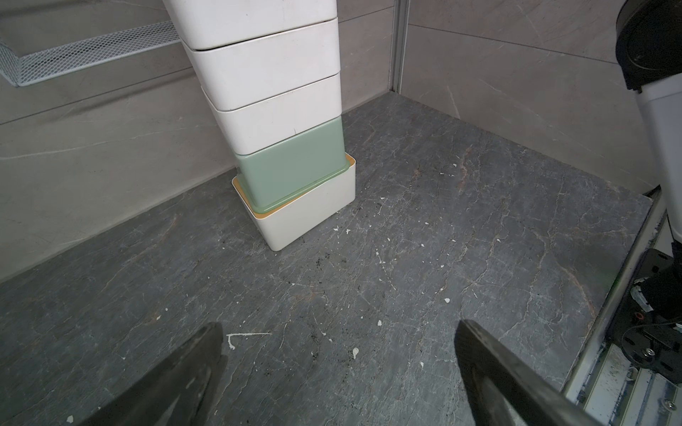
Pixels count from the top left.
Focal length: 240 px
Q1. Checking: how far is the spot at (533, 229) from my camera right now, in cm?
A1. 44.4 centimetres.

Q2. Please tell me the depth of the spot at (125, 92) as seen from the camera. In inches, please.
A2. 18.3 inches.

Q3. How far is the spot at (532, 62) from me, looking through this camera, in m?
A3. 0.568 metres.

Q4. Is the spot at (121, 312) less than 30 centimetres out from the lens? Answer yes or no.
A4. No.

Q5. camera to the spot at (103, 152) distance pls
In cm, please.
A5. 48.7 centimetres.

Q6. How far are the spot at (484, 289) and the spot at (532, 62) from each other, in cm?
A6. 53.3 centimetres.

